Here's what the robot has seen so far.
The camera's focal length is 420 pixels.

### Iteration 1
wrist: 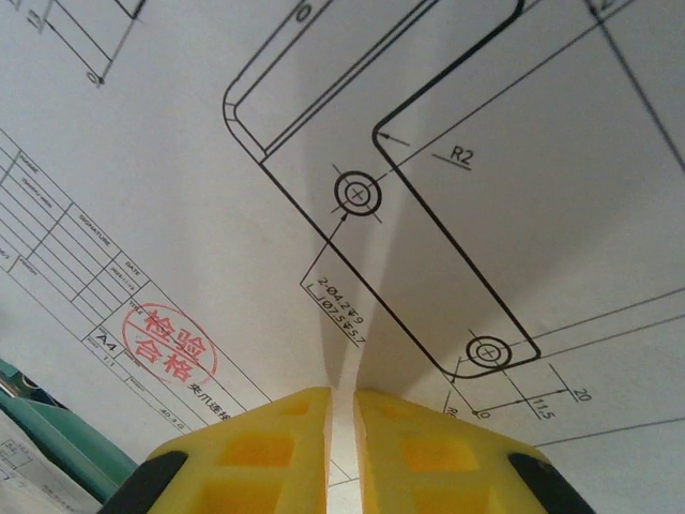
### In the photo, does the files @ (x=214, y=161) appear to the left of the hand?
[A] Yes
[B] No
A


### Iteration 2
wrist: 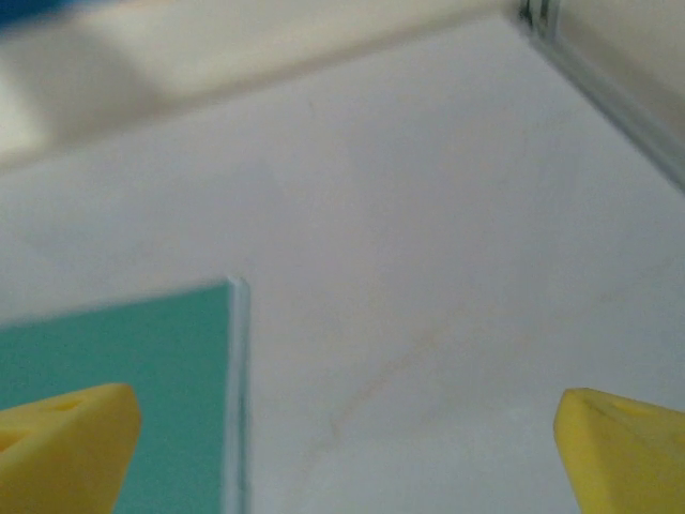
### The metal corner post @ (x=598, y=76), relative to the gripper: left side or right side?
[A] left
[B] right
B


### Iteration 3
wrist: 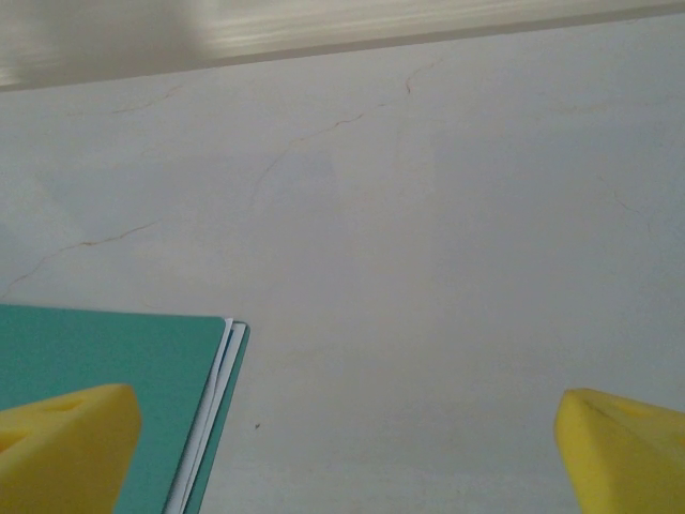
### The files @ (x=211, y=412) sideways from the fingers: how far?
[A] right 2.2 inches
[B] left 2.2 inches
B

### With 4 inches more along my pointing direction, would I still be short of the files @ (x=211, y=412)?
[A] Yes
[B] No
B

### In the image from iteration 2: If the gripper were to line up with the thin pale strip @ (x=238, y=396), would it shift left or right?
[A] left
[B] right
A

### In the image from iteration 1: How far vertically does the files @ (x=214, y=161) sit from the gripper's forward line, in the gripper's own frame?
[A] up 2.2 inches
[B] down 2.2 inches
A

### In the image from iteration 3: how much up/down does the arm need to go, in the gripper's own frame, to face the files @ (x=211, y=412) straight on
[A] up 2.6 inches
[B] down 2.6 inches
B

